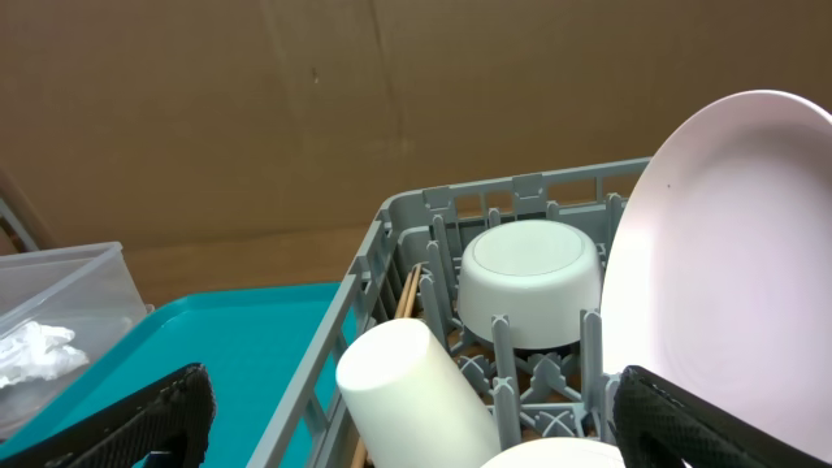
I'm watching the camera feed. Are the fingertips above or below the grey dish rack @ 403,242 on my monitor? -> In the photo, the fingertips are below the grey dish rack @ 403,242.
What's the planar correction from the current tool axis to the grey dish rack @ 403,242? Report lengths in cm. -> The gripper should go 1.2 centimetres left and 13.0 centimetres down.
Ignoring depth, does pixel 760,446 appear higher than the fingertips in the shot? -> No.
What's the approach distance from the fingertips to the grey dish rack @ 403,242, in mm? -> Close to 342 millimetres.
